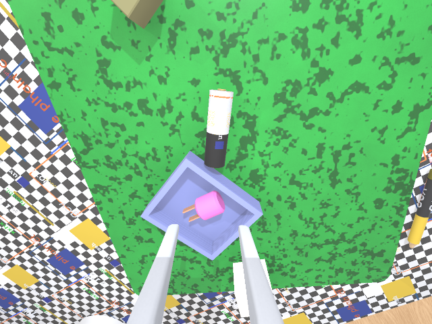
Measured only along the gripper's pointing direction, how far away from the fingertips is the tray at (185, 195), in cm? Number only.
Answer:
10.5
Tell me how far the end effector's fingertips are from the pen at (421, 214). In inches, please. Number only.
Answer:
10.1
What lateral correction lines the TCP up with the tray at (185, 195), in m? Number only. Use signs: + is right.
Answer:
-0.029
